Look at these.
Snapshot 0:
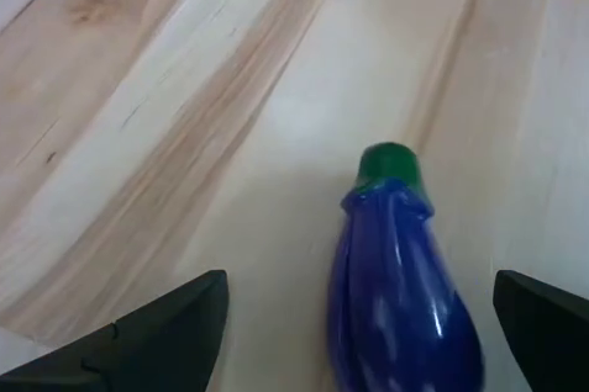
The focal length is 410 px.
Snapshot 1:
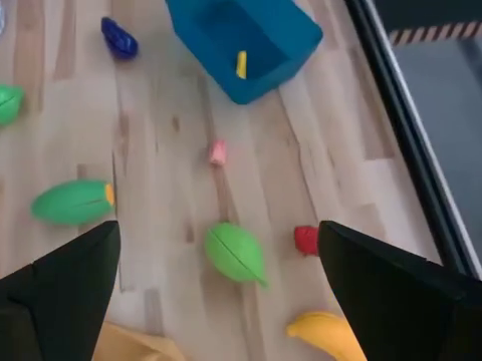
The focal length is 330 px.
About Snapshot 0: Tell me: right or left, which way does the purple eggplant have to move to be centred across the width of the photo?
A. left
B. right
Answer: A
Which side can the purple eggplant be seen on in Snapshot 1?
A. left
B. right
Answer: A
